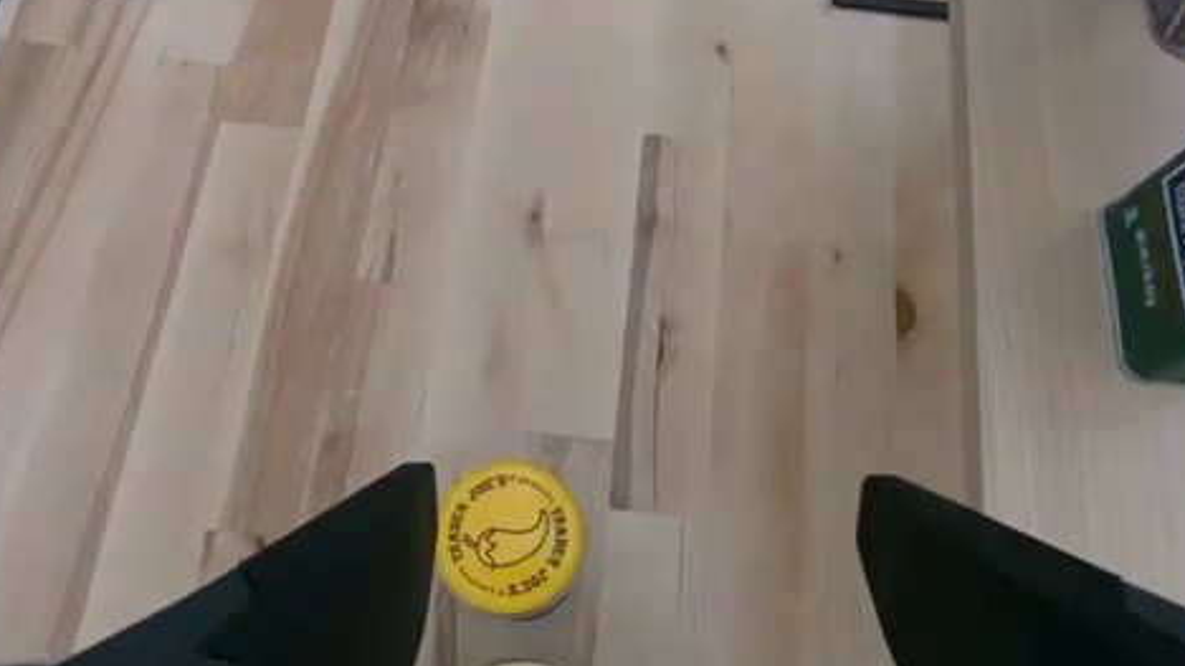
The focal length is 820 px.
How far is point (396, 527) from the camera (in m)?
0.086
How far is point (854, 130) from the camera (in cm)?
43.5
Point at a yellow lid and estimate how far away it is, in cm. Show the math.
Pixel: (510, 535)
Edge pixels: (510, 462), (510, 616)
Apparent size = 616 - 462 = 154 px
Real size: about 4.8 cm
Depth = focal length * real size / apparent size = 820 * 4.8 / 154 = 25.6 cm
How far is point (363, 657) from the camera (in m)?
0.079
